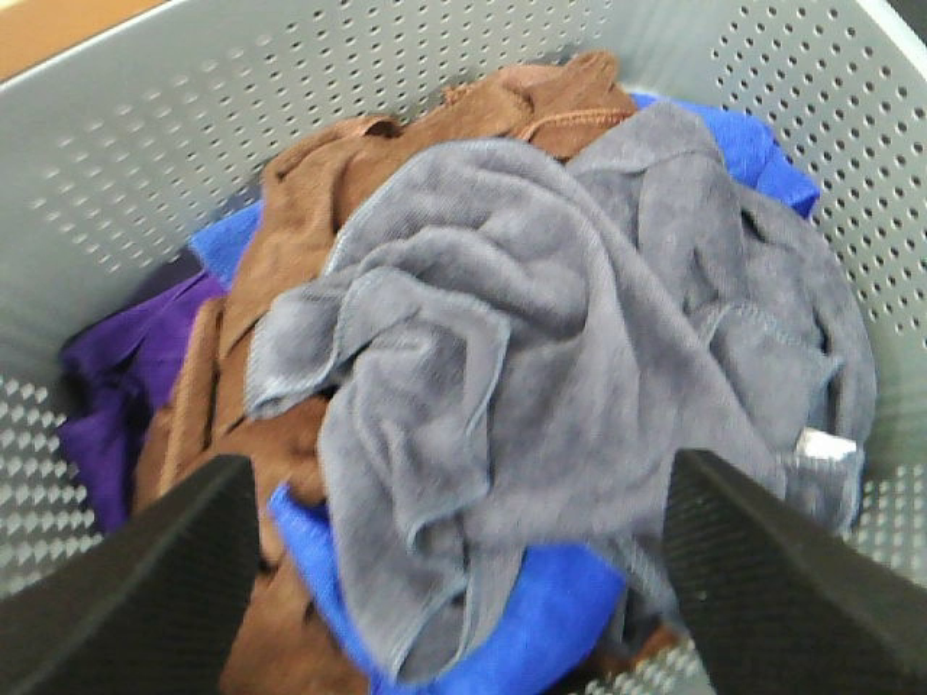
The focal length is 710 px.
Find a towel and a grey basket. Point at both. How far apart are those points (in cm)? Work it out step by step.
Towel: pixel (529, 326), depth ≈ 28.5 cm
Grey basket: pixel (139, 136), depth ≈ 25.0 cm
Difference in the image plane ≈ 15.4 cm
Depth difference = 28.5 - 25.0 = 3.5 cm
Straight-line distance = sqrt(difference in the image plane^2 + depth difference^2) = sqrt(15.4^2 + 3.5^2) = 15.8 cm
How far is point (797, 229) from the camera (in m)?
0.32
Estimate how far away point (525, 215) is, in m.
0.29
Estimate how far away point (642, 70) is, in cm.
38.1
